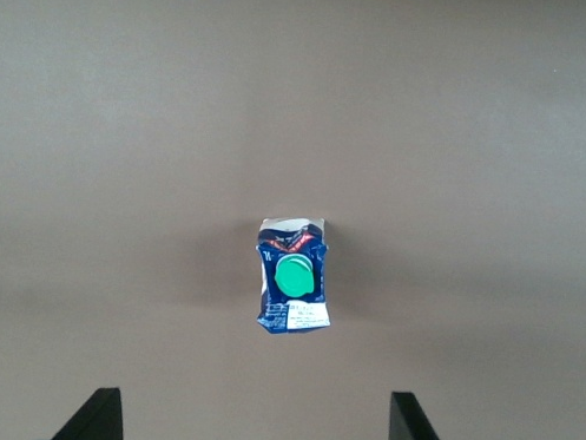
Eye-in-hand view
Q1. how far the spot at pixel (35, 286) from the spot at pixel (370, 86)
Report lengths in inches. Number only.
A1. 19.3

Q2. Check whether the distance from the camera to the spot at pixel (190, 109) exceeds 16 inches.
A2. yes

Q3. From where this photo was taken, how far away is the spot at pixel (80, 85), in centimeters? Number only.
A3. 55.0

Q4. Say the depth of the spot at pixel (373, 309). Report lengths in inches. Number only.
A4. 22.8

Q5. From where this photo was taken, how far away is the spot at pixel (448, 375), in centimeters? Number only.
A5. 58.7

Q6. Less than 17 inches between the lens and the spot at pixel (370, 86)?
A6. no

